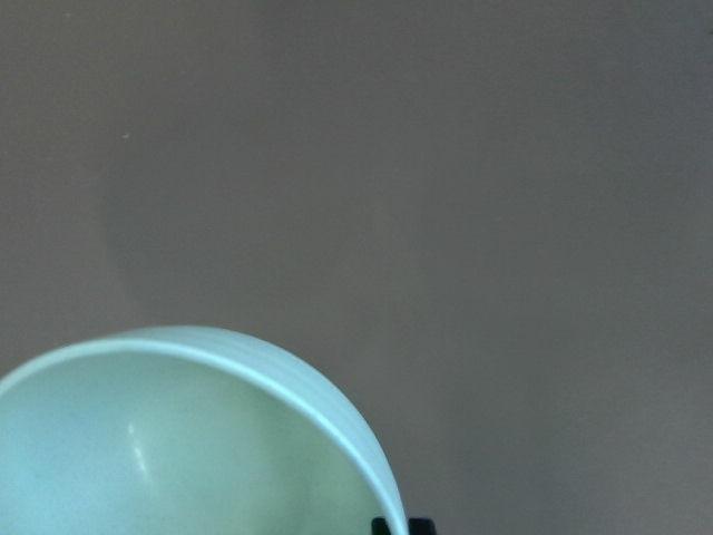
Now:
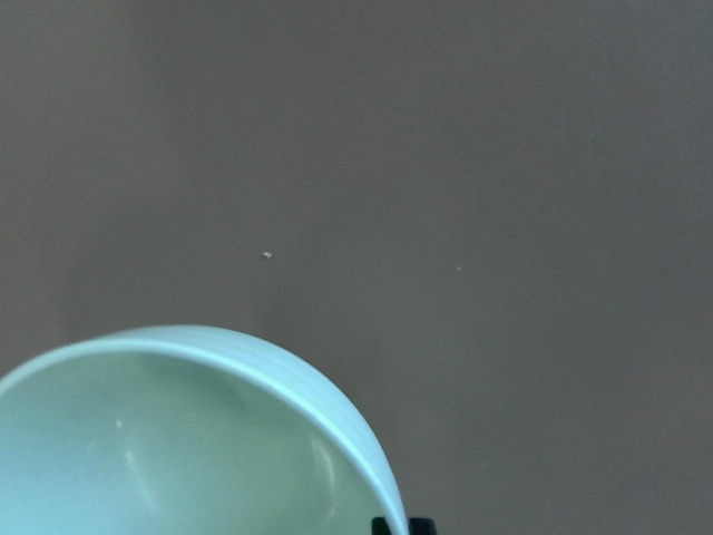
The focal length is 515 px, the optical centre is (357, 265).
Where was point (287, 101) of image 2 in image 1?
out of view
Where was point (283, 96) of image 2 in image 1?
out of view
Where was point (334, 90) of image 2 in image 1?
out of view
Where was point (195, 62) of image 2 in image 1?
out of view
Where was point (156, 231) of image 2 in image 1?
out of view
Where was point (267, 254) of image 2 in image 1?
out of view
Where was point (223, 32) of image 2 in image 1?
out of view
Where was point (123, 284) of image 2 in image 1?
out of view
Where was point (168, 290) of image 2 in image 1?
out of view
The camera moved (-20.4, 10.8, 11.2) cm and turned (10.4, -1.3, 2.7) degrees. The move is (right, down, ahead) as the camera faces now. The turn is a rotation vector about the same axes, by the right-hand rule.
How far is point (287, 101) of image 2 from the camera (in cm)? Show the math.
In image 1: out of view, so can't triangulate
Depth by eye ≈ 18.9 cm
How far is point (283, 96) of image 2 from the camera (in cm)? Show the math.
In image 1: out of view, so can't triangulate
Depth by eye ≈ 18.9 cm
